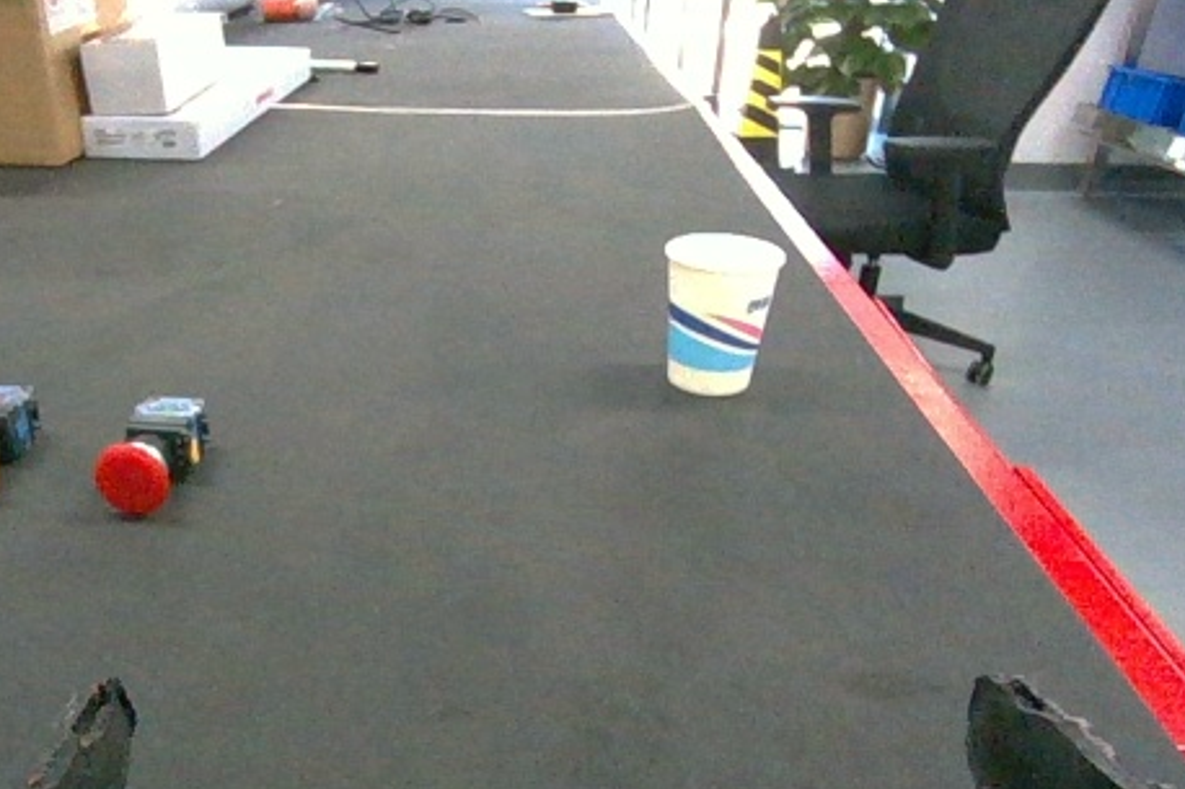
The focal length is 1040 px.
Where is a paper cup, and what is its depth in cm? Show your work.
Pixel: (723, 275)
Edges: (725, 234), (725, 394)
Size in the image = 394 - 234 = 160 px
Actual size ~ 10.4 cm
Depth = focal length * actual size / size in the image = 1040 * 10.4 / 160 = 67.6 cm
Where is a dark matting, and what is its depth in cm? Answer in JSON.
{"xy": [549, 673], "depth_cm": 44.3}
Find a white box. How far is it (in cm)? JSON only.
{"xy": [148, 68], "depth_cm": 116.4}
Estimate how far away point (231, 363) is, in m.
0.72
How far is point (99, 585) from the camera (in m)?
0.49
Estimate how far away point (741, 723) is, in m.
0.42
